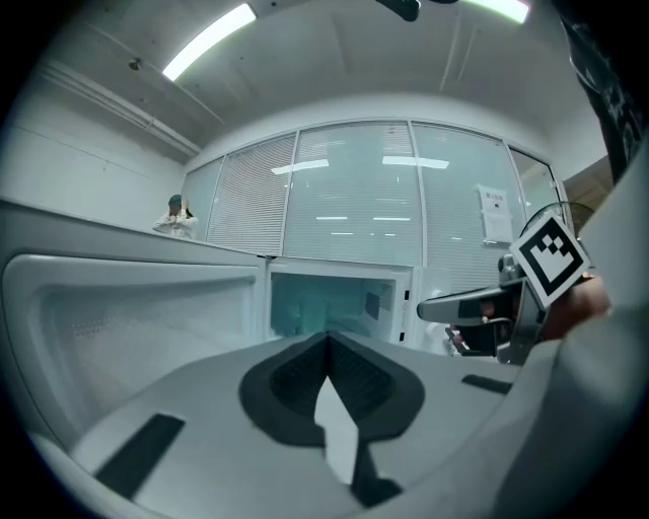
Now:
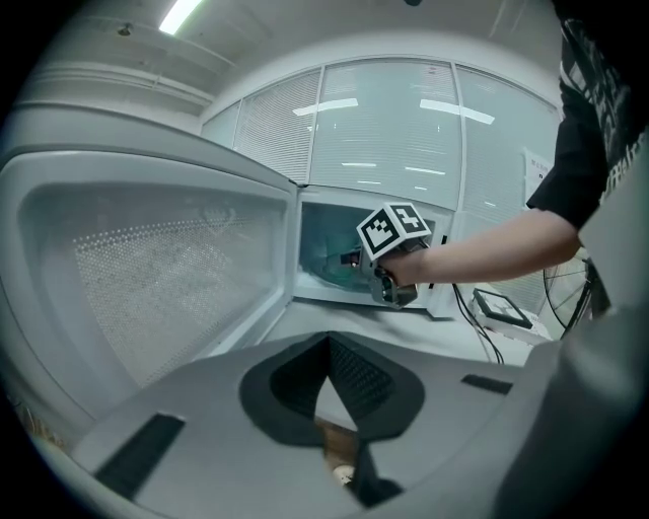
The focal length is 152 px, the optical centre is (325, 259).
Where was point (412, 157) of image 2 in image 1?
[378, 209]
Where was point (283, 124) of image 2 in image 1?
[262, 180]
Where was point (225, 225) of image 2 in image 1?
[198, 306]
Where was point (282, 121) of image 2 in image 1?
[261, 178]
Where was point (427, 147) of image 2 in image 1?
[391, 198]
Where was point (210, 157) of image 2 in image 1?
[182, 257]
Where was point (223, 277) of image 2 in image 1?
[198, 352]
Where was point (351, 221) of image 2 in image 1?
[319, 284]
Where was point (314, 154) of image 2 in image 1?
[290, 210]
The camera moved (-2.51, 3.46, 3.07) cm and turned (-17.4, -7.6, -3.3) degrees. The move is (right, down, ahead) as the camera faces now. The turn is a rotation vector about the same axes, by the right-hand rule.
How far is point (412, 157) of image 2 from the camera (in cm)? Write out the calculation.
Same point in image 1: (378, 209)
Lens distortion: too large to triangulate
Depth ≈ 80.2 cm
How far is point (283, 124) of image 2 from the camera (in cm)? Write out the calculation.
Same point in image 1: (262, 180)
Lens distortion: too large to triangulate
Depth ≈ 107.9 cm
